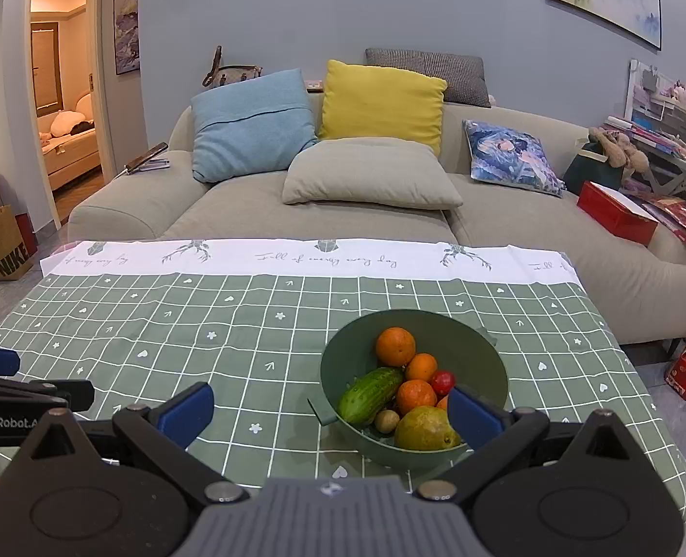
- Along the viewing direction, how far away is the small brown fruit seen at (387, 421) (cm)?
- 35.7 centimetres
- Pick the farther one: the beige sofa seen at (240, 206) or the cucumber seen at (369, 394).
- The beige sofa
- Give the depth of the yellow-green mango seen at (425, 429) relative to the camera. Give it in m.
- 0.306 metres
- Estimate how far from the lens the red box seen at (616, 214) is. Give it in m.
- 0.853 metres
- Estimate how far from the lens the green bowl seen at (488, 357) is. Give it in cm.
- 37.5 centimetres
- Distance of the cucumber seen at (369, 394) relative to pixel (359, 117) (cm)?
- 108.6 centimetres
